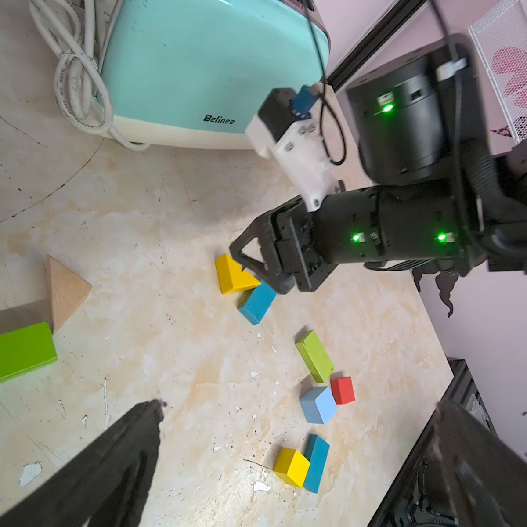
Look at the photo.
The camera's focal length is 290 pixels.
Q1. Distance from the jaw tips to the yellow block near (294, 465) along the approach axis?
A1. The yellow block near (294, 465): 4.9 inches.

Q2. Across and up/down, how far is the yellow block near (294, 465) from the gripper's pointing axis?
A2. Shift 0.1 inches right and 9.8 inches down.

